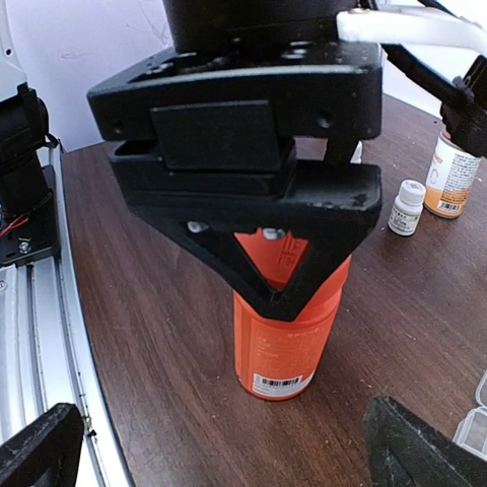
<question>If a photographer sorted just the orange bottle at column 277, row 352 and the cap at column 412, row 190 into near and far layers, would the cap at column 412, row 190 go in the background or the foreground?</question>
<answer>The background</answer>
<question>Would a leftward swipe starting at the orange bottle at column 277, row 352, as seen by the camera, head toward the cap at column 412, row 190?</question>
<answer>No</answer>
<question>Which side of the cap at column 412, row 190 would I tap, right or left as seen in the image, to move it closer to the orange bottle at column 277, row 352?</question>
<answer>Right</answer>
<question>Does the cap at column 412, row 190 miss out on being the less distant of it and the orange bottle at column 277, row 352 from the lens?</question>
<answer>Yes</answer>
